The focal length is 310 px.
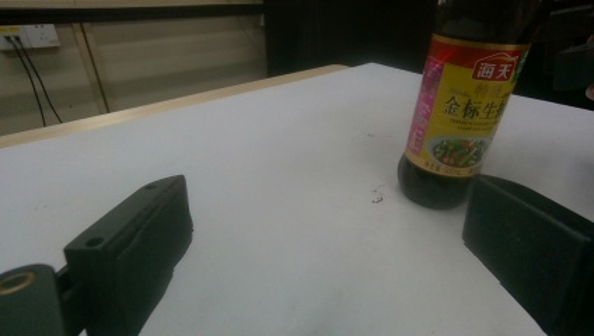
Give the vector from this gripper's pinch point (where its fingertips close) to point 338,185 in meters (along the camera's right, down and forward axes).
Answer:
(0.028, 0.008, 0.167)

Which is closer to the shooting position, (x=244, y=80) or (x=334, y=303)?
(x=334, y=303)

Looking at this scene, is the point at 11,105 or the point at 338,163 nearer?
the point at 338,163

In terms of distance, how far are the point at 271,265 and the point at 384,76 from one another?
1.670 feet

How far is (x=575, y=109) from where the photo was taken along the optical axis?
0.485m

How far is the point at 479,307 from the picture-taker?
18.0 centimetres

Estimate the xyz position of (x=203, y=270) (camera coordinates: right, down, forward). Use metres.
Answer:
(-0.060, 0.066, 0.194)

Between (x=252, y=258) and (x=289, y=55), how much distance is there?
145.0 cm

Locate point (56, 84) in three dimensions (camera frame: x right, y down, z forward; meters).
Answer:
(-0.958, -0.333, 1.201)

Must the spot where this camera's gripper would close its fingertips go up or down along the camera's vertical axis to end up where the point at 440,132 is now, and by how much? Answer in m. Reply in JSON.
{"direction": "up", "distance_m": 0.035}

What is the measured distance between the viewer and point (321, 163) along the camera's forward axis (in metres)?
0.314

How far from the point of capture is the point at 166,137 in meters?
0.351

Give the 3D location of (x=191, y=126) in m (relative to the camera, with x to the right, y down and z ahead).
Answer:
(-0.132, -0.052, 0.379)

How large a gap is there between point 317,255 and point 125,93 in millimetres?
1503

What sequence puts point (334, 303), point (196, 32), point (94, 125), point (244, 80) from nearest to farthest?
point (334, 303)
point (94, 125)
point (196, 32)
point (244, 80)

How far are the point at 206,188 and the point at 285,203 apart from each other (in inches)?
2.89

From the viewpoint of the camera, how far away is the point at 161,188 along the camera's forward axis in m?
0.081

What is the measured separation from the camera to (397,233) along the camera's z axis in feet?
0.760

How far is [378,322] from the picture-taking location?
17.0 centimetres

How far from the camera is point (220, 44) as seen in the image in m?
1.677

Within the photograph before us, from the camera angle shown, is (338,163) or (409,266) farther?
(338,163)

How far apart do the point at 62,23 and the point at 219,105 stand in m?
1.064

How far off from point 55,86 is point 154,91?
40.2 centimetres

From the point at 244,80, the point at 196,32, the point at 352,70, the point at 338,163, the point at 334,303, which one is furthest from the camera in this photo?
the point at 244,80

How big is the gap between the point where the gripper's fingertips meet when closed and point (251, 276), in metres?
0.107

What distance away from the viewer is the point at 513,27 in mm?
184

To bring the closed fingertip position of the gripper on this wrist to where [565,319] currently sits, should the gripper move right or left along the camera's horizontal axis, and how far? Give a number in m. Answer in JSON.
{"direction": "right", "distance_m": 0.043}
